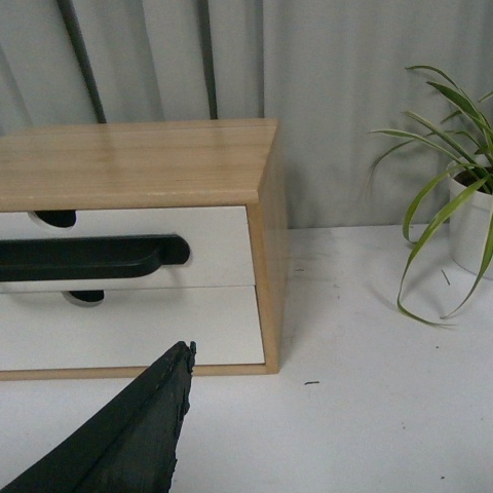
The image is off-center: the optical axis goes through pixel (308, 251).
Q1. How is the handle positioned relative to the gripper's fingertips? Answer with x, y, z in m, where the camera axes are x right, y down, z forward.
A1. [-0.170, -0.018, 0.233]

